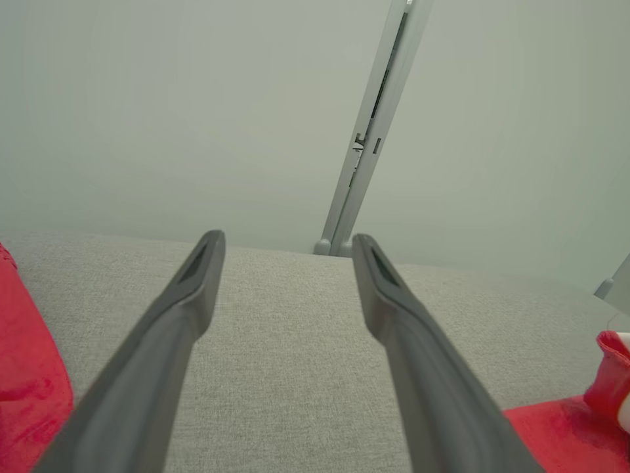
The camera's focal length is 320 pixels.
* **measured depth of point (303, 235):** 75 cm
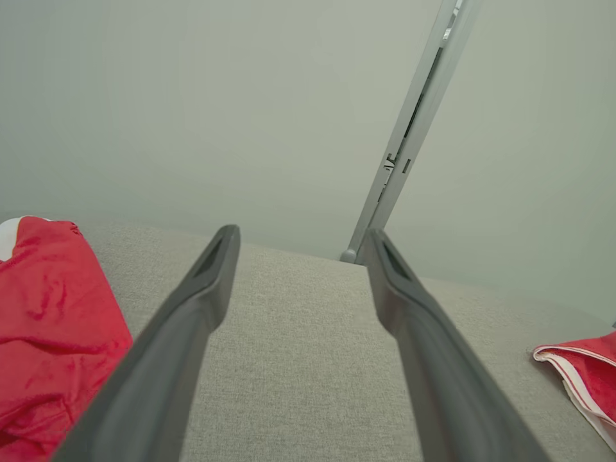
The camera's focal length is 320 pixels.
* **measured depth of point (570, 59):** 66 cm
